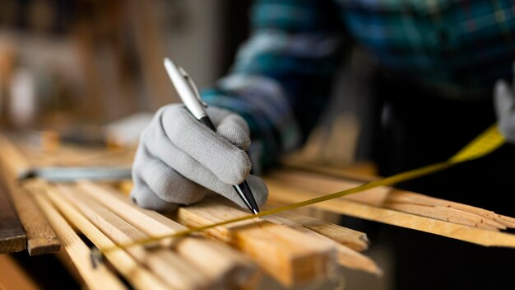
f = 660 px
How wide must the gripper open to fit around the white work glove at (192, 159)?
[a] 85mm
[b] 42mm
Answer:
a
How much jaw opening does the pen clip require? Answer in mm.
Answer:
4mm
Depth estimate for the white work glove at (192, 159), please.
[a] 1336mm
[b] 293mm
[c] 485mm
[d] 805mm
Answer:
c
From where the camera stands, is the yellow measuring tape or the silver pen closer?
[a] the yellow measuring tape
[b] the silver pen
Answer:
b
